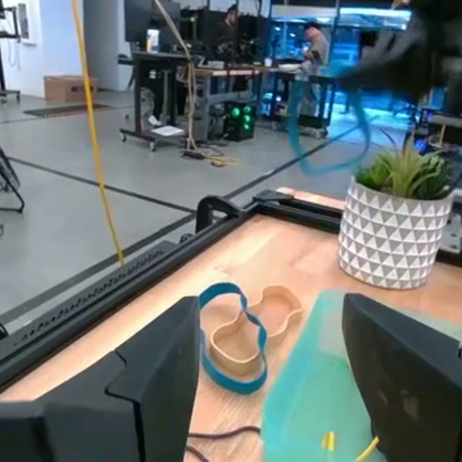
Relative to the gripper, the shallow translucent teal plastic bin at pixel (313, 404) is on the right.
The gripper's remaining advance to be level with the shallow translucent teal plastic bin at pixel (313, 404) is 0.18 m.
According to the wrist camera, the shallow translucent teal plastic bin at pixel (313, 404) sits relative to the claw's center line at 0.20 m down.
